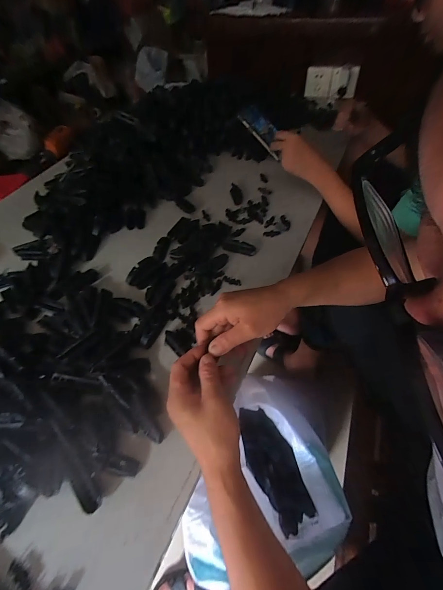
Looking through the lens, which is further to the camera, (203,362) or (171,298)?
(171,298)

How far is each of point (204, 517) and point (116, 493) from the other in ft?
0.606

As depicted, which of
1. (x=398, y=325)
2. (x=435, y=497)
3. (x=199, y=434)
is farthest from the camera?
(x=398, y=325)

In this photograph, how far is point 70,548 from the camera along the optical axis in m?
0.300

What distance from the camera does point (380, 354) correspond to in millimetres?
676

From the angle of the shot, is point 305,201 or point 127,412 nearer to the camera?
point 127,412

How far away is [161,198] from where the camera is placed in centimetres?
66.0

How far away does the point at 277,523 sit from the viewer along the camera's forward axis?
0.572 meters

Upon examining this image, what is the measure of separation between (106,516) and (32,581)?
0.083 meters

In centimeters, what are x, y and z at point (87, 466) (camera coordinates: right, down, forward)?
(-16.8, 21.5, 33.8)

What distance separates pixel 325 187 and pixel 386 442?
0.586m

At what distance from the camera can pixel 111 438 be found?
34.8cm

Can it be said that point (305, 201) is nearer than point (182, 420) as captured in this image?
No

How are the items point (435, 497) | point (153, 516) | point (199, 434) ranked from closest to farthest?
point (199, 434) → point (153, 516) → point (435, 497)

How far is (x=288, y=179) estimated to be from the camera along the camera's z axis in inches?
26.36

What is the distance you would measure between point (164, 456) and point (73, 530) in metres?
0.120

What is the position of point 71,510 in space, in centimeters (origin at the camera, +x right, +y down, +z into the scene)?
(-17.6, 25.3, 31.7)

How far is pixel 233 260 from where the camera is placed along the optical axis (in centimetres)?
52.5

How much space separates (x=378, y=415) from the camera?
629 millimetres

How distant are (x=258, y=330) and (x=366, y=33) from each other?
1.033m

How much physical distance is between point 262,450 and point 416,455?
32.7 cm

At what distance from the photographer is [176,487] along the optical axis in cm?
33.0

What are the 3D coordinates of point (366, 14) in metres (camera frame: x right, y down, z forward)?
(0.419, -0.811, 0.781)
